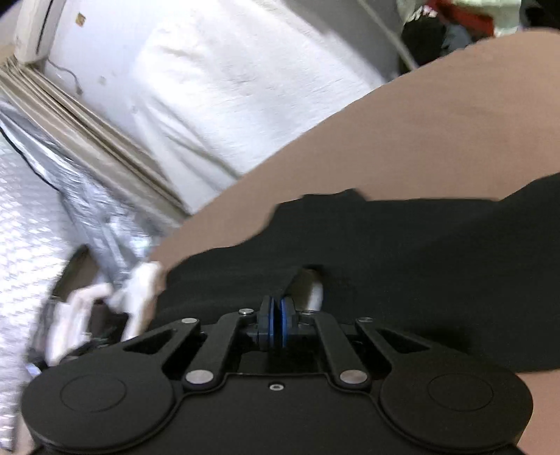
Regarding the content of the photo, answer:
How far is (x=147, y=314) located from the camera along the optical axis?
56.8 centimetres

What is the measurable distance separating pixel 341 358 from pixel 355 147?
33.3cm

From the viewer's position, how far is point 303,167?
0.416 meters

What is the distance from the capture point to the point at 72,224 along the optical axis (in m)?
1.060

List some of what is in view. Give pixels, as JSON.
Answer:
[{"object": "black garment", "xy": [402, 238]}, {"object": "white label", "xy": [315, 299]}]

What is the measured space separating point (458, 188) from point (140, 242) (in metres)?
1.400

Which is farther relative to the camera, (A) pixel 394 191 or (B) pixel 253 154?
(B) pixel 253 154

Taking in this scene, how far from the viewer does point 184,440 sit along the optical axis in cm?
3.5

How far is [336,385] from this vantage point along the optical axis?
0.172ft

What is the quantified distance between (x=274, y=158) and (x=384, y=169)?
1.102 ft

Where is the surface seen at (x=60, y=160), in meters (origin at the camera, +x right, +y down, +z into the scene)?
(-1.185, -0.456, 1.040)

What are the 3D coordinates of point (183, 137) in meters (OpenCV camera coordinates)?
(-0.310, -0.357, 0.809)

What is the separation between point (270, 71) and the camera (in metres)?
0.607

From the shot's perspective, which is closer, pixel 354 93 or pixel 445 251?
pixel 445 251

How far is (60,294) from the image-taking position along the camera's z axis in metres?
0.926

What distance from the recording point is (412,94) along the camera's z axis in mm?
313

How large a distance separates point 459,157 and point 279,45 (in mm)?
593
